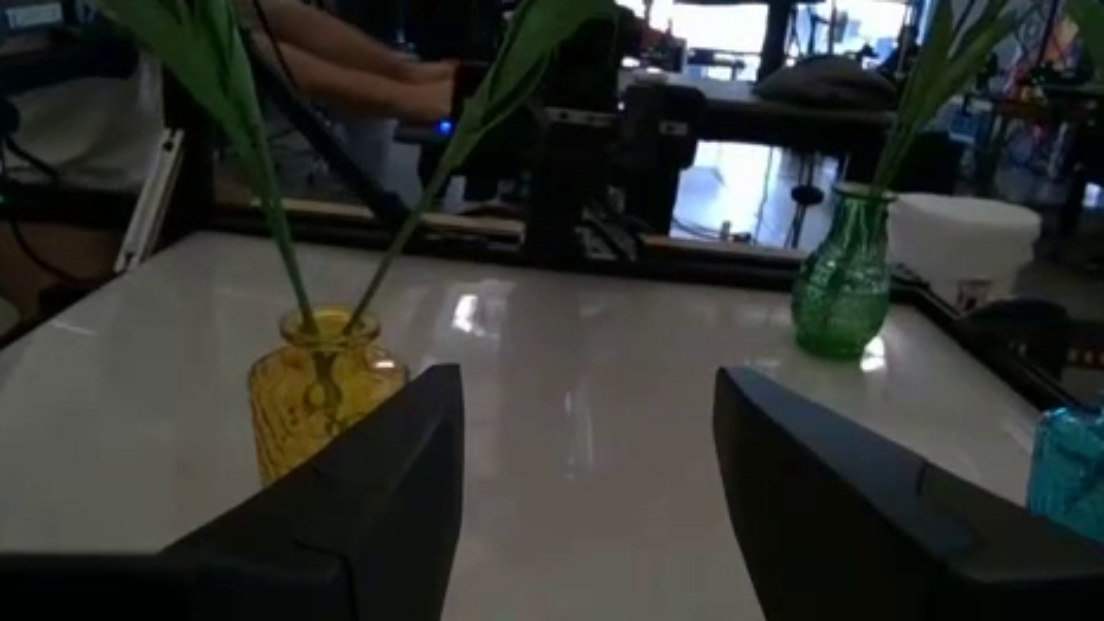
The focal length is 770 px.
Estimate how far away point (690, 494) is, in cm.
41.6
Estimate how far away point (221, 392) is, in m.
0.474
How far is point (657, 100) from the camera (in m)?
0.571
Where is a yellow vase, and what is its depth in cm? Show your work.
Location: (323, 380)
Edge pixels: (254, 420), (378, 325)
Size in pixels = sqrt((378 - 254)^2 + (420 - 325)^2) = 156 px
Actual size: about 6.9 cm
Distance = focal length * actual size / size in pixels = 770 * 6.9 / 156 = 34.1 cm
